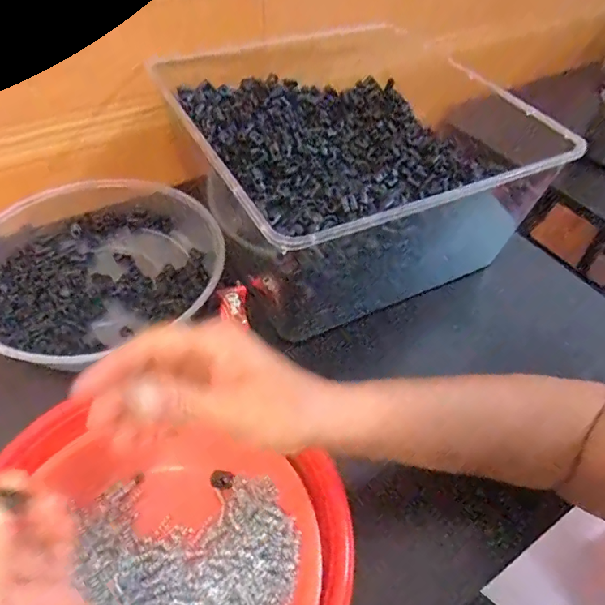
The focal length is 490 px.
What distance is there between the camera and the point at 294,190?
46.4 centimetres

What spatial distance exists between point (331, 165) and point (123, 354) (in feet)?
1.185

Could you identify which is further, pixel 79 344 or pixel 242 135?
pixel 242 135

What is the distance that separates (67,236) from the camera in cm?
50.6

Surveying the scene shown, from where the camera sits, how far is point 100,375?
0.233 m

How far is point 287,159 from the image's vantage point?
1.630 ft

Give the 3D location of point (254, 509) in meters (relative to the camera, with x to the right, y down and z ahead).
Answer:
(-0.032, 0.136, 0.321)

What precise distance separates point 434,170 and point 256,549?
0.384 m

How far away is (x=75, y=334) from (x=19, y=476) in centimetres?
20.6

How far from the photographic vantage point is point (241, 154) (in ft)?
1.565

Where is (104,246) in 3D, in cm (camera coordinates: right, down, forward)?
(-20.4, -5.8, 50.2)

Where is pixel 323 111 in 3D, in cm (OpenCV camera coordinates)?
(2.4, -22.2, 56.8)

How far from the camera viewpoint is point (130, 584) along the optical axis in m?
0.291

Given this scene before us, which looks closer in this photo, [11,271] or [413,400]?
[413,400]

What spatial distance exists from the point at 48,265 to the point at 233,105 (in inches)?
9.60

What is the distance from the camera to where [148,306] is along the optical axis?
45.1 centimetres

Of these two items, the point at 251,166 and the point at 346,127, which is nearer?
the point at 251,166

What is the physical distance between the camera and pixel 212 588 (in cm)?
29.2

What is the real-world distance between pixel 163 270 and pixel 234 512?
24.8 centimetres

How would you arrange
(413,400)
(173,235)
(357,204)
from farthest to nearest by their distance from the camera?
(173,235), (357,204), (413,400)

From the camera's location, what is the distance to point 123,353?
0.777ft

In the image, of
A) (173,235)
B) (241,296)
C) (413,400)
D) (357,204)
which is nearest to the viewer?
(413,400)

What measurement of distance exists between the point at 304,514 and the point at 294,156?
13.64 inches
